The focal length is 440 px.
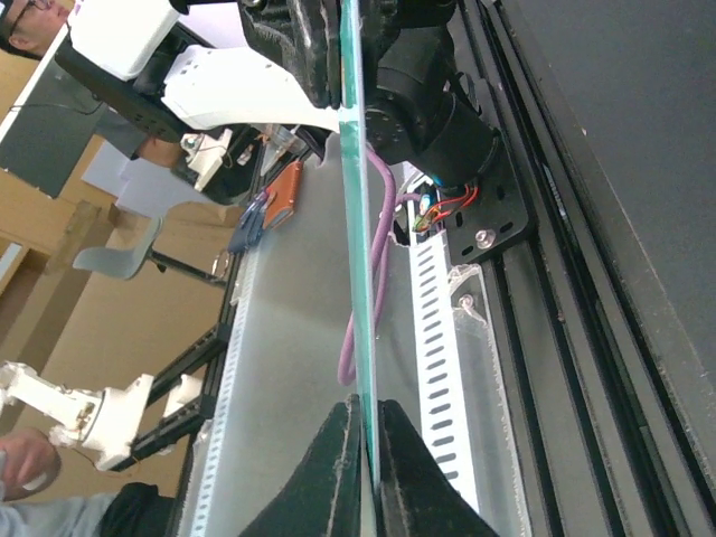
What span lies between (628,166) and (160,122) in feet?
1.303

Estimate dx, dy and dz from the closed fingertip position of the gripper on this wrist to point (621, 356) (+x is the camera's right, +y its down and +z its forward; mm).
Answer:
(140, 13, 136)

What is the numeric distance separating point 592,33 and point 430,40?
15.7 centimetres

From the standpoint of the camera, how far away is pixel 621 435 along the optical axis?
0.210 metres

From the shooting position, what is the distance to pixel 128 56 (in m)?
0.361

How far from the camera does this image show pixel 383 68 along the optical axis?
0.283m

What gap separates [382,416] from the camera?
3.23 inches

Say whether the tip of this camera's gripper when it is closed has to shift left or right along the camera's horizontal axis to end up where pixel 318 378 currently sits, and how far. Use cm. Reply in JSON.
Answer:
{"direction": "left", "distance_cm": 3.9}

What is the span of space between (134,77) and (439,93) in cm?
27.5

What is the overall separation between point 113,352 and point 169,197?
1343 millimetres

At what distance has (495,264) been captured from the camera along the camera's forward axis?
324mm

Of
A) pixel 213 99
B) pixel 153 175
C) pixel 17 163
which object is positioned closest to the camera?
pixel 213 99

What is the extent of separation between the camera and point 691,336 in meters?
0.207

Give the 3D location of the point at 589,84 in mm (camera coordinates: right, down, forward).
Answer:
(178, -140, 327)

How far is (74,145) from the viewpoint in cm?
80.2

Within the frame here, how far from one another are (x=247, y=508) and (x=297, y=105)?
0.396m

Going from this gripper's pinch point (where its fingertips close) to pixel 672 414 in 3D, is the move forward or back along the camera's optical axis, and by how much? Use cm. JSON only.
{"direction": "forward", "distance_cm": 11.2}

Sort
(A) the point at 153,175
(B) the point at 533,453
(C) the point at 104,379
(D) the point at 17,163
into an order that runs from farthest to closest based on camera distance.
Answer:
(A) the point at 153,175 > (C) the point at 104,379 > (D) the point at 17,163 > (B) the point at 533,453

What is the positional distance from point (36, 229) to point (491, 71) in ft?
11.842

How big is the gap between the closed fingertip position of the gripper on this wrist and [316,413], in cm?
34.8

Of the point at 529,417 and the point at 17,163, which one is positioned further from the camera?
the point at 17,163

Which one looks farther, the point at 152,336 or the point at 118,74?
the point at 152,336

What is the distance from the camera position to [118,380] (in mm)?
2740

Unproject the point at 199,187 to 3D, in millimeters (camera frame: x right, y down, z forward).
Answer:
(-485, -260, 1378)

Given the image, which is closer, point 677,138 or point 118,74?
point 677,138

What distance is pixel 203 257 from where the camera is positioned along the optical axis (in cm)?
331.0

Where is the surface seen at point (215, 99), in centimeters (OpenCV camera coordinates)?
(-12.0, -14.9, 37.9)
